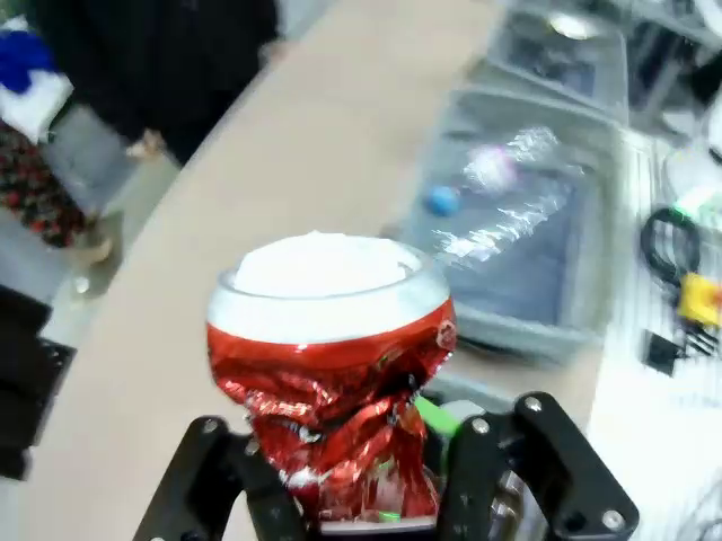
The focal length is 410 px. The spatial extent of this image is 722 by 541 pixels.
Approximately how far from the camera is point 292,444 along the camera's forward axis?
0.106m

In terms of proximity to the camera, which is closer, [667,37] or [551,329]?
[551,329]

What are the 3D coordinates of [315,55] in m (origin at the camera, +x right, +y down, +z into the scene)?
(-0.076, -0.375, 0.618)

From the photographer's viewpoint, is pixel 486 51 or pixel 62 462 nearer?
pixel 62 462

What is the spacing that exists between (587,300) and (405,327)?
1.227 feet

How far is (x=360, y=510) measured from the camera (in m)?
0.103

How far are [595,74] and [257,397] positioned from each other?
77.0 centimetres

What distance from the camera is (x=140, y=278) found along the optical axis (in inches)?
18.28

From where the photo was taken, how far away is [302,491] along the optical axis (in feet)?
0.338

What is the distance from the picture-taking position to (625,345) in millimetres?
546

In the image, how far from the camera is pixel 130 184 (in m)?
1.621

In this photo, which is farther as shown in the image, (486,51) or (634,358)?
(634,358)

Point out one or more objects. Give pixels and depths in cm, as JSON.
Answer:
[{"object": "red can", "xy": [328, 361], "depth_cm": 10.0}]

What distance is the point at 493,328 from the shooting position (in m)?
0.346

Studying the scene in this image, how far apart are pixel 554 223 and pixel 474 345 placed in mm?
191

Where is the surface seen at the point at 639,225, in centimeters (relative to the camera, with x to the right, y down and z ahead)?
(51.7, -9.6, 63.0)

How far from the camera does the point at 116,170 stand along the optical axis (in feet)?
5.449

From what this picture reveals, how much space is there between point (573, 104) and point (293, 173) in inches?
15.27
